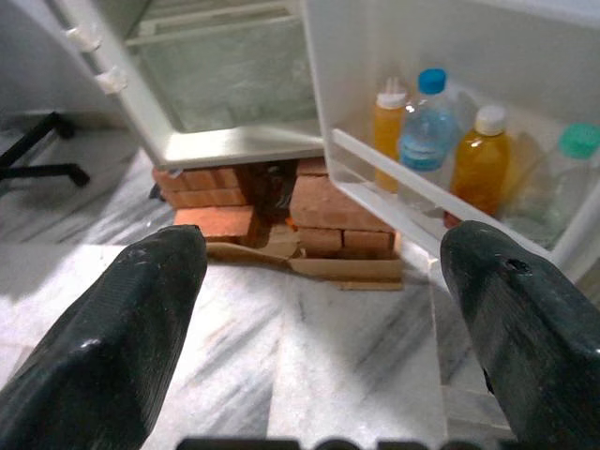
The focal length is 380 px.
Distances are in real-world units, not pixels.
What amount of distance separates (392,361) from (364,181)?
37.9 cm

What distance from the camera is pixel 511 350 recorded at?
0.228 feet

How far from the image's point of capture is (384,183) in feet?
1.812

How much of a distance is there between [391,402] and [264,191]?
1.882ft

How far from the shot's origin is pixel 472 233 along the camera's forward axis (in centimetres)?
9.2

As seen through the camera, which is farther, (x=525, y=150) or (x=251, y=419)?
(x=251, y=419)

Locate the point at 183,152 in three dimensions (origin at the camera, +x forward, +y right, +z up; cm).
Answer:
(83.2, -26.6, 16.0)

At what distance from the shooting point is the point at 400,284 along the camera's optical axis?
2.686 ft

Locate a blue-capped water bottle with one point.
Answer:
(426, 127)

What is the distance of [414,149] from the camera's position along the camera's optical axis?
18.05 inches

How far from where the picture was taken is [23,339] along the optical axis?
90.9cm

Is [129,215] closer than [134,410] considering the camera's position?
No

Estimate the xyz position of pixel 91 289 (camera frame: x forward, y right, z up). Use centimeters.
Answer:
(6.7, -3.8, -1.1)

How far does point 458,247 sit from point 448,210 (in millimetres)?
364

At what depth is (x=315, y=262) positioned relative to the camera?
82.6 centimetres

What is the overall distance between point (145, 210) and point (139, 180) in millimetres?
137

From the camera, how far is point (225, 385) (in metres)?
0.766

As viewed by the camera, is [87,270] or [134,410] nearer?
[134,410]
